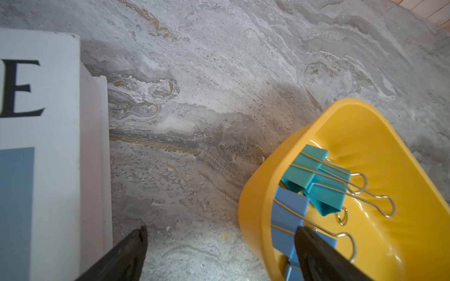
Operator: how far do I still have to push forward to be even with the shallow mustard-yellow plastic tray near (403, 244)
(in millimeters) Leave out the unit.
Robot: 46
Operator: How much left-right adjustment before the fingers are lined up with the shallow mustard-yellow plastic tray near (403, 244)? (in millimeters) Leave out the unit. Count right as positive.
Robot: 203
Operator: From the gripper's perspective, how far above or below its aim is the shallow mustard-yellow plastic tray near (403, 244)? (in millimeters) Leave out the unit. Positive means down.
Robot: 87
